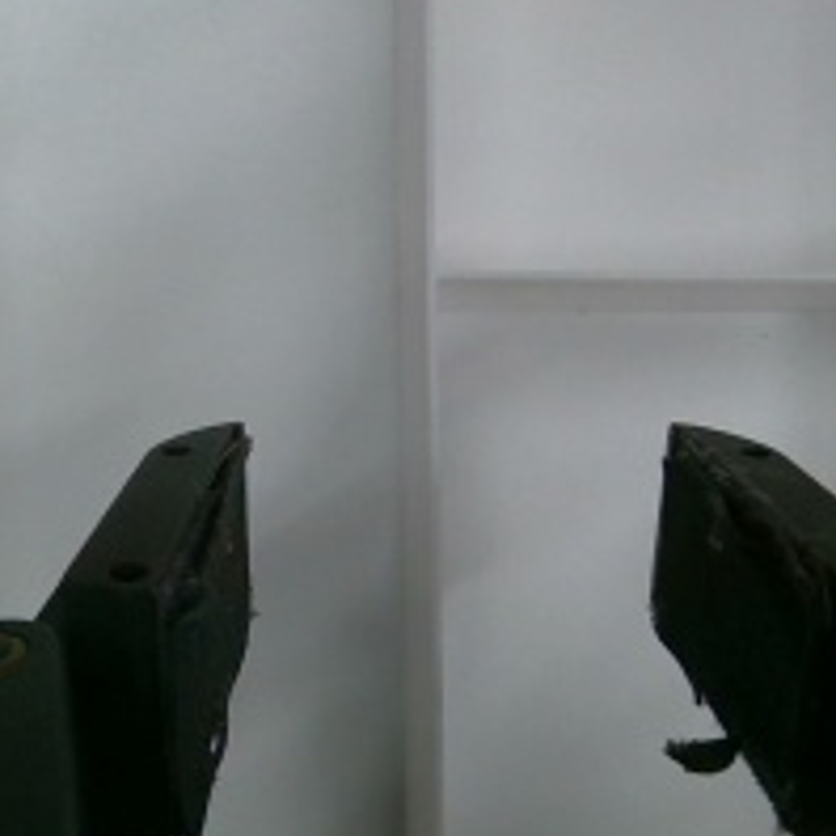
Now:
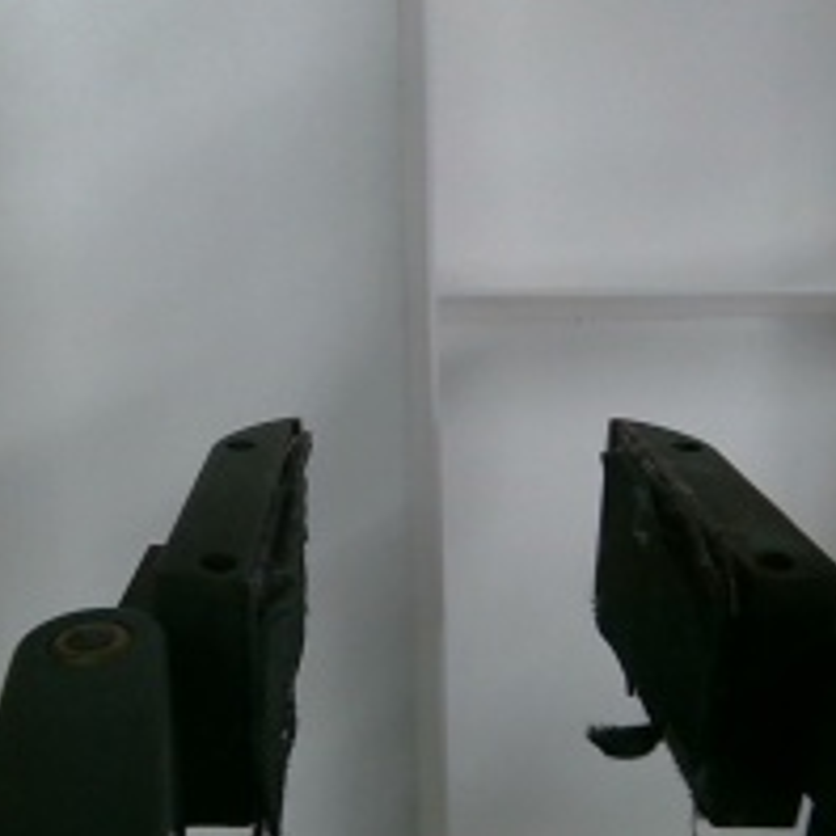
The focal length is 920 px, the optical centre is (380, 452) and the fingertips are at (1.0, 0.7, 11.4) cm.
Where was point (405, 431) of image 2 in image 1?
[399, 424]
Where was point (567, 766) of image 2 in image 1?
[591, 778]
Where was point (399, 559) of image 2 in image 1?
[390, 561]
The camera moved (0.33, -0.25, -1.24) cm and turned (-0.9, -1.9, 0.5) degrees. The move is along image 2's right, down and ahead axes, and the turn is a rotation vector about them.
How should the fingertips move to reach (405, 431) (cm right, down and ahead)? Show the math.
Match in image 1: (399, 424)
Lens distortion: small
Corrected for the turn = (399, 424) rotated by (0.9, 1.9, -0.5) degrees = (429, 409)
Shift in x = 429 - 405 = 24 px
Pixels from centre = 429 - 380 = 49 px
Depth = (focal length × move right - pixels from centre × move ahead) / shift = (920 × 0.33 - 49 × (-1.24)) / 24 = (303.6 - (-60.76)) / 24 = 364.36 / 24 = 15.2 cm
Right of the camera = (x - centre x) × depth / focal length = (405 - 380) × 15.2 / 920 = 0.4 cm
Down from the camera = (y - centre y) × depth / focal length = (431 - 452) × 15.2 / 920 = -0.3 cm
Offset = (right, down, depth) - fingertips = (0.4, -0.3, 15.2) - (1.0, 0.7, 11.4) = (-0.6, -1.0, 3.8) cm
Is that point where the fingertips would close? no
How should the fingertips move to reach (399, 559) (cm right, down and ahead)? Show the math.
Match in image 1: (390, 561)
Lens distortion: small
Corrected for the turn = (390, 561) rotated by (0.9, 1.9, -0.5) degrees = (421, 546)
Shift in x = 421 - 399 = 22 px
Pixels from centre = 421 - 380 = 41 px
Depth = (focal length × move right - pixels from centre × move ahead) / shift = (920 × 0.33 - 41 × (-1.24)) / 22 = (303.6 - (-50.84)) / 22 = 354.44 / 22 = 16.1 cm
Right of the camera = (x - centre x) × depth / focal length = (399 - 380) × 16.1 / 920 = 0.3 cm
Down from the camera = (y - centre y) × depth / focal length = (559 - 452) × 16.1 / 920 = 1.9 cm
Offset = (right, down, depth) - fingertips = (0.3, 1.9, 16.1) - (1.0, 0.7, 11.4) = (-0.7, 1.2, 4.7) cm
Is that point where the fingertips would close? no
